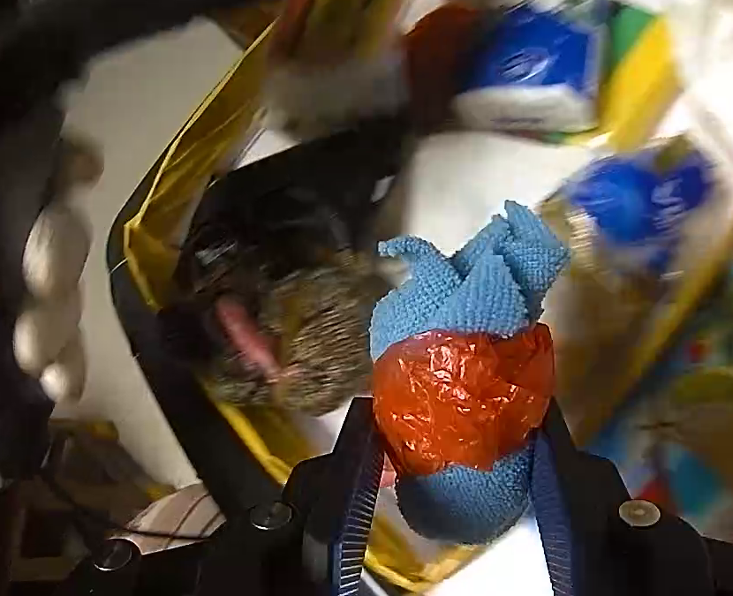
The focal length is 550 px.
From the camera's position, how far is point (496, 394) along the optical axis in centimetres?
10.4

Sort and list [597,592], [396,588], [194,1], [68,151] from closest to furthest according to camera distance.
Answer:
1. [597,592]
2. [194,1]
3. [68,151]
4. [396,588]

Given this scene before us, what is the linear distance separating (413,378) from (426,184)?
169 millimetres

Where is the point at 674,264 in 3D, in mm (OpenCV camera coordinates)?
(120, -12, 193)

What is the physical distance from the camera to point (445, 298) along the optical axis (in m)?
0.113

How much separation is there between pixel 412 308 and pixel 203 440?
8.25 inches

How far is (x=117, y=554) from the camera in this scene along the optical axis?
76 mm

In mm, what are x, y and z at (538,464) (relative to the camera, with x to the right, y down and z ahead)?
(34, 34, 105)

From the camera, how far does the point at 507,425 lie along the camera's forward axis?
105 millimetres

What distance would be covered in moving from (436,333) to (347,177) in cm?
14.9

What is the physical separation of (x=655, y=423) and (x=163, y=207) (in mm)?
283

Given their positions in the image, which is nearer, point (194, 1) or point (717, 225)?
point (194, 1)

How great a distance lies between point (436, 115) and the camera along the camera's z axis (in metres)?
0.256

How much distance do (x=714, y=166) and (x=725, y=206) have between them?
0.062 ft

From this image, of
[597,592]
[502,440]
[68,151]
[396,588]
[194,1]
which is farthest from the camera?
[396,588]

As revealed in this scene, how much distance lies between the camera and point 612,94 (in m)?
0.220

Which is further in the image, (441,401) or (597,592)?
(441,401)

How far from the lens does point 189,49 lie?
1645 millimetres

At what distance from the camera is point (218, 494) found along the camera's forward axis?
0.902ft

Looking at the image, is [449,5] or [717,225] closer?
[717,225]

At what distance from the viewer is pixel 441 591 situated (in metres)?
0.218

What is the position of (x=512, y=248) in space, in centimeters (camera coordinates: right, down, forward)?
(3.1, -1.1, 11.6)

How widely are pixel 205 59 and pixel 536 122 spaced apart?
63.68 inches
